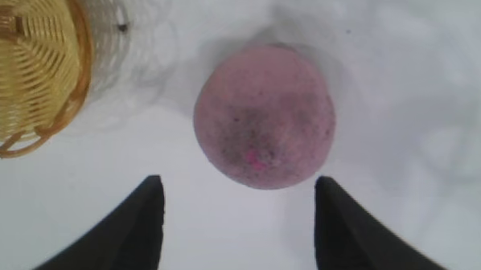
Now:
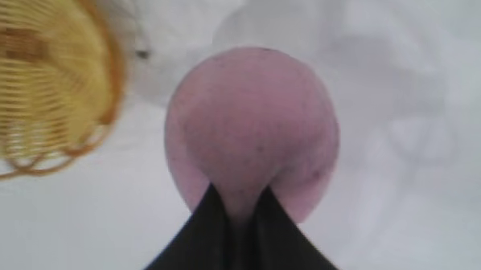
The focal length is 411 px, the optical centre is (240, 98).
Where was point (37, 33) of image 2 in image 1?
[12, 9]
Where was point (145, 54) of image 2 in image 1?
[124, 27]
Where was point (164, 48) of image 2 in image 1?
[145, 22]
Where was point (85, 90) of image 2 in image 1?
[63, 67]
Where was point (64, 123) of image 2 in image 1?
[42, 103]
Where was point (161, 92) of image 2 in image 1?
[144, 70]
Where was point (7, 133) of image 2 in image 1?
out of view
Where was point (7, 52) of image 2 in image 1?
out of view
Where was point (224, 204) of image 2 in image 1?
on the gripper
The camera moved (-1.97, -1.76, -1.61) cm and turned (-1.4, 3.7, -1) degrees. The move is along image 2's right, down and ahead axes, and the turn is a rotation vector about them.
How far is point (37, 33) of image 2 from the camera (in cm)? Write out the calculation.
Same point in image 1: (12, 9)
Lens distortion: small
Without the rotation = (12, 9) rotated by (1.4, -3.7, 1) degrees = (-24, -10)
Parallax in x = -24 − 37 = -61 px
Pixels from centre = -24 − 240 = -264 px
Depth = (focal length × move right − pixels from centre × move ahead) / parallax = (411 × (-1.97) − (-264) × (-1.61)) / (-61) = (-809.67 − 425.04) / (-61) = -1234.71 / (-61) = 20.2 cm
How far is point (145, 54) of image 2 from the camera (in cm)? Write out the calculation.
Same point in image 1: (124, 27)
Lens distortion: small
Without the rotation = (124, 27) rotated by (1.4, -3.7, 1) degrees = (96, 13)
Parallax in x = 96 − 145 = -49 px
Pixels from centre = 96 − 240 = -144 px
Depth = (focal length × move right − pixels from centre × move ahead) / parallax = (411 × (-1.97) − (-144) × (-1.61)) / (-49) = (-809.67 − 231.84) / (-49) = -1041.51 / (-49) = 21.3 cm
